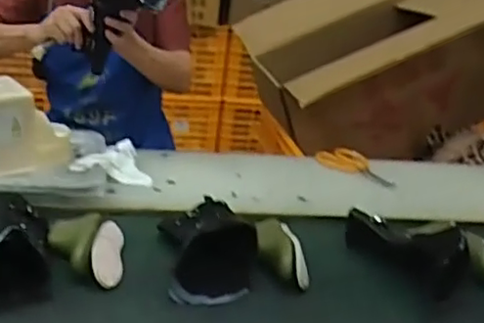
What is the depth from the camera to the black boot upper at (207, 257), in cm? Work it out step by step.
Edge pixels: (207, 195), (207, 305)
Actual size parallel to the image plane ≈ 18.0 cm
Apparent size = 305 - 195 = 110 px
Focal length ≈ 640 px
Distance = focal length · actual size / apparent size = 640 · 18.0 / 110 = 104.7 cm
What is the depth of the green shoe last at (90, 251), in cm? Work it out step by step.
Edge pixels: (47, 240), (124, 240)
Actual size parallel to the image plane ≈ 12.5 cm
Apparent size = 124 - 47 = 77 px
Distance = focal length · actual size / apparent size = 640 · 12.5 / 77 = 103.9 cm
